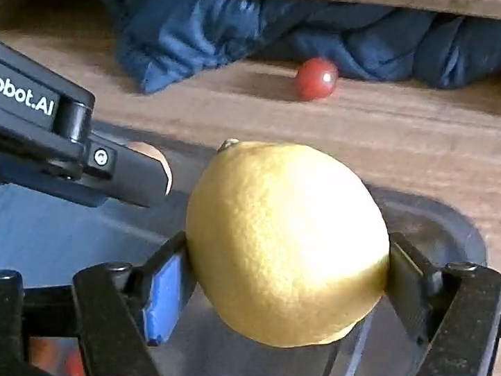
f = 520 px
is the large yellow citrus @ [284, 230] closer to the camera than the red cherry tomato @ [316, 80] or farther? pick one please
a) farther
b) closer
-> b) closer
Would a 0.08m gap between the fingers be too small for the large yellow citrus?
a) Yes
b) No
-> b) No
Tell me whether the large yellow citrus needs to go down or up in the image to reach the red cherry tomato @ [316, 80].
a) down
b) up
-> b) up
